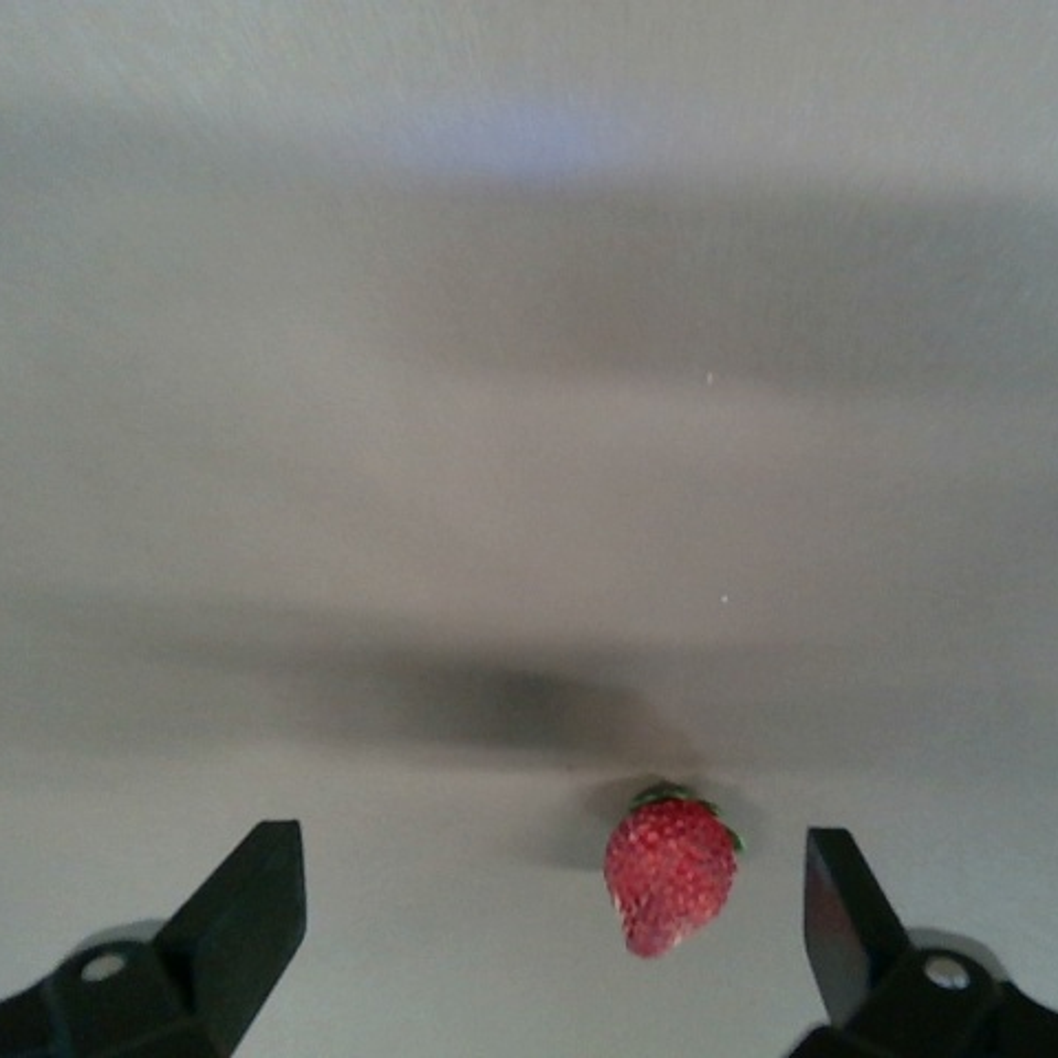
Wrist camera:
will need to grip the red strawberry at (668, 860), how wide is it 3.0 cm
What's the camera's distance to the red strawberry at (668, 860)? 19.0 cm
